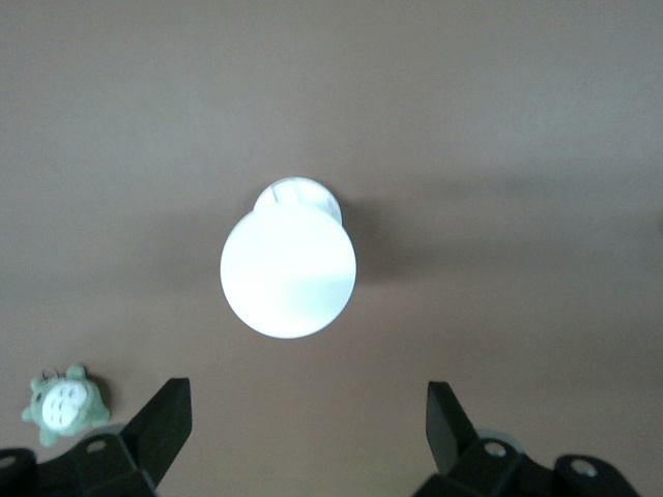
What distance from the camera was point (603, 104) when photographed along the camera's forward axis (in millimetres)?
522

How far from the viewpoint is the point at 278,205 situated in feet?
1.13

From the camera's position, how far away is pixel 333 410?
2.043ft

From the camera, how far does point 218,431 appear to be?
0.63 m

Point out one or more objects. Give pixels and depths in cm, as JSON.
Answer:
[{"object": "grey-white plush", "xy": [65, 405], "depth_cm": 55.7}]

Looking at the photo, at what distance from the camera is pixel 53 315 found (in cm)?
58.4

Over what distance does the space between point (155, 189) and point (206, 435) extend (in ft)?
1.27

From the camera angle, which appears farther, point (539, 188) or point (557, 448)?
point (557, 448)

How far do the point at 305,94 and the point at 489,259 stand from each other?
33.9cm

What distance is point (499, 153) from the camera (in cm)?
53.5

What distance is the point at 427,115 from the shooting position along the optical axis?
1.717 ft

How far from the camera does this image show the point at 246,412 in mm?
624

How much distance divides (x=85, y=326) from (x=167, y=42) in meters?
0.41

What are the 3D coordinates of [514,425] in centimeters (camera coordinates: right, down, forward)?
(28.4, 27.2, 63.0)

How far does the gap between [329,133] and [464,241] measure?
23.8cm

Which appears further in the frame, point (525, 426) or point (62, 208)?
point (525, 426)

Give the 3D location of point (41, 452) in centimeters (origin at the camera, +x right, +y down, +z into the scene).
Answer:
(-46.9, 32.1, 63.9)
